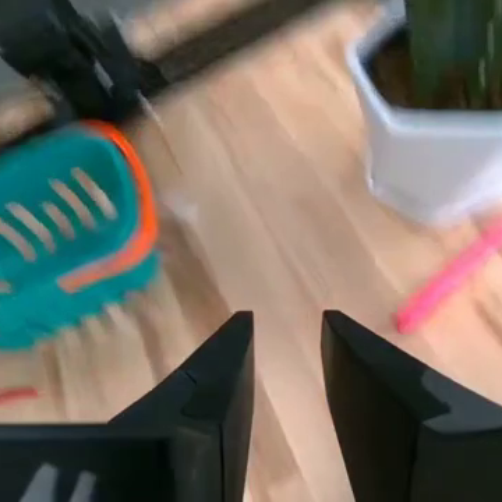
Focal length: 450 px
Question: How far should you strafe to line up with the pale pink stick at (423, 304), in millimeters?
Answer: right: 130

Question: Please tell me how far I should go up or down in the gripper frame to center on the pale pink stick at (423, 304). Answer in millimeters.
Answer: down: 114

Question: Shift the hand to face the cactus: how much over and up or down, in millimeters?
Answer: right: 111 / up: 85

